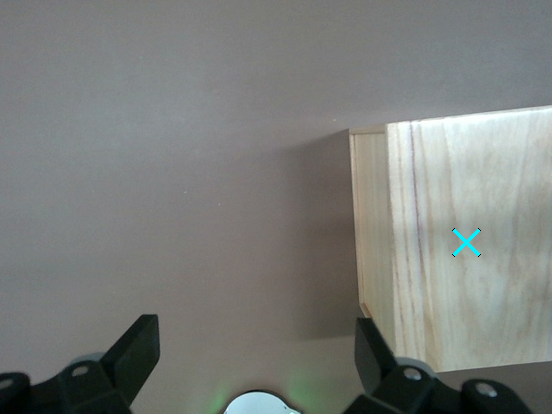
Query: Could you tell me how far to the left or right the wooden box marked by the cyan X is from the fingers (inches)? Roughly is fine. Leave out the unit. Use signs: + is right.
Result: +10
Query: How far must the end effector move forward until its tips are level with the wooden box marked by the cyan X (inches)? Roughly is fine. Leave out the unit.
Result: 10
